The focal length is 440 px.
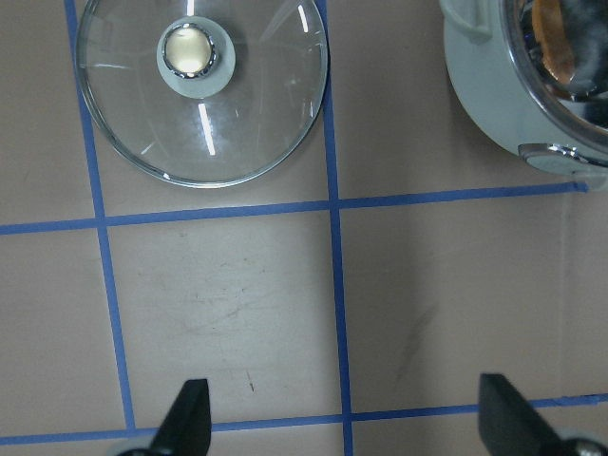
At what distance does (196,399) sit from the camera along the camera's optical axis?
13.1 cm

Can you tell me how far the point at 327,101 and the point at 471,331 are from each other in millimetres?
288

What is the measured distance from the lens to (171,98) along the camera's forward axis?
434 mm

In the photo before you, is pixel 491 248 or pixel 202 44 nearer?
pixel 202 44

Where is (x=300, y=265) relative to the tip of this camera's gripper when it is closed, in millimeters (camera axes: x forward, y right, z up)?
(301, -20, 18)

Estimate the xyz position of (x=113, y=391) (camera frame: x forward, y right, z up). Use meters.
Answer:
(0.483, -0.214, -0.181)

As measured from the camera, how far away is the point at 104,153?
44.2 centimetres

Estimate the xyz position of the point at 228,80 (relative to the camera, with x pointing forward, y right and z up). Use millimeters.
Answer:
(399, -72, 134)

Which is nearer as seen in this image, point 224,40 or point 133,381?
point 224,40

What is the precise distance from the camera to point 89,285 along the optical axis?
0.463 m

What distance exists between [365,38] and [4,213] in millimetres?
406

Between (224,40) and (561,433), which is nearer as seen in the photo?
(224,40)

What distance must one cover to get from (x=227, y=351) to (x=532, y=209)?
13.95 inches

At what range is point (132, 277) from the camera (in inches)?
18.20

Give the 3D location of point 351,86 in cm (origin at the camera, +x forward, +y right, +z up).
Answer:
(43.4, 4.2, 13.8)

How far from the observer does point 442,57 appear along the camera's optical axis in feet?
1.410

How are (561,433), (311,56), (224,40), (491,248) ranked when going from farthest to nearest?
(561,433) > (491,248) > (311,56) > (224,40)

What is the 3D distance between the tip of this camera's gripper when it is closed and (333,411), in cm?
36.0

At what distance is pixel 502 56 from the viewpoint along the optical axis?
0.311m

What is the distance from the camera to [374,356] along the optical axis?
0.479 metres

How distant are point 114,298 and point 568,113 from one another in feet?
1.471

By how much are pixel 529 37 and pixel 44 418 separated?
629 millimetres

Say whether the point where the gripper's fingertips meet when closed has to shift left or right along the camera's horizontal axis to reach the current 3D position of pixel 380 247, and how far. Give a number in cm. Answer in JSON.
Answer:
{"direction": "right", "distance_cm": 6.4}

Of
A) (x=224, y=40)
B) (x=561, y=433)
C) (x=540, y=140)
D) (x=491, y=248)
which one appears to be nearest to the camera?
(x=540, y=140)

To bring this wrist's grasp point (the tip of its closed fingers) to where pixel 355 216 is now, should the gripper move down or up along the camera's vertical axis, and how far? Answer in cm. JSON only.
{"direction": "up", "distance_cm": 7.0}

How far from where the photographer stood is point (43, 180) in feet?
1.462

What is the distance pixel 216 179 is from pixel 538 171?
0.328 meters
